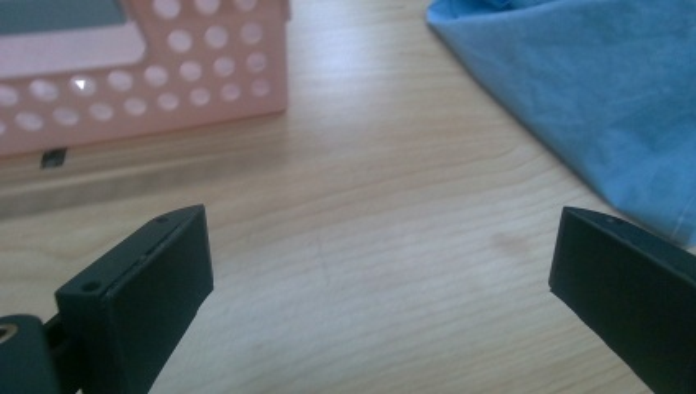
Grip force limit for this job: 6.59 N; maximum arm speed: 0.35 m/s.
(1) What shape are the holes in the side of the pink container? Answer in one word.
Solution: Round
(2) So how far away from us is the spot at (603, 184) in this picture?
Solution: 181 mm.
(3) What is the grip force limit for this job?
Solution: 6.59 N
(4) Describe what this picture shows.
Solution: Two dark gripper fingers reach over a light wood-grain surface, with part of a pink perforated container at the upper left and a blue cloth at the upper right.
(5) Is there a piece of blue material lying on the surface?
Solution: Yes, there is.
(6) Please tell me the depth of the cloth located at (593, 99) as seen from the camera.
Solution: 184 mm.
